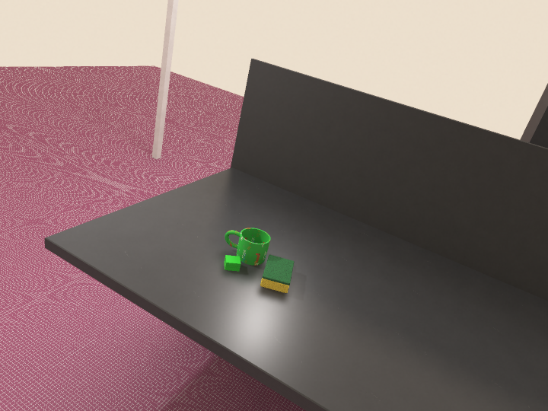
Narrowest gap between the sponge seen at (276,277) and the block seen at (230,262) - 5.7 cm
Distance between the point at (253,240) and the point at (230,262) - 12.1 cm
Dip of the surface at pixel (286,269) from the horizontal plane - 0 degrees
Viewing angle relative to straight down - 65 degrees
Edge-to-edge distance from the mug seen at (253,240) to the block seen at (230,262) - 1.3 cm
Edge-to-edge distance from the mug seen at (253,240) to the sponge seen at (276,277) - 0.9 cm
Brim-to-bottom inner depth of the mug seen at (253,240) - 5.7 cm
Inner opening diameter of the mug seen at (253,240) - 7.0 cm
